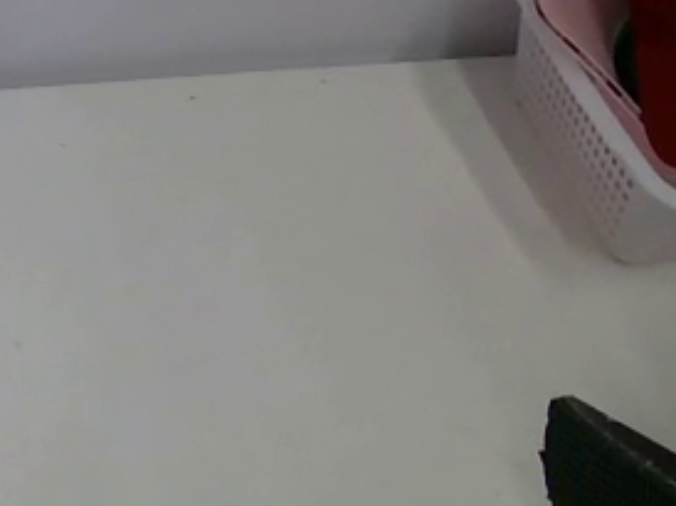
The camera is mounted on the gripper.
how far away is the spot at pixel (403, 282) from the camera in this shot
Use cm. Return JSON.
Answer: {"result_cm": 65.5}
How far away does the basket at (632, 203) sit from the point where this was shot? Use cm. Return JSON.
Answer: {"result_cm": 64.3}
Does the camera see the spot at pixel (442, 176) at a greater distance than the spot at pixel (428, 403)? Return JSON.
Answer: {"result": true}
Find the distance between the spot at pixel (474, 250) and the camera. Use cm. Return JSON.
Answer: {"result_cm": 68.8}
How far away does the spot at pixel (627, 346) sit from the point where this was shot? Use cm. Return JSON.
Answer: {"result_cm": 66.0}
What distance is there between the basket at (632, 203) and the spot at pixel (474, 250)? Use cm. Return JSON.
Answer: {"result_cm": 11.0}
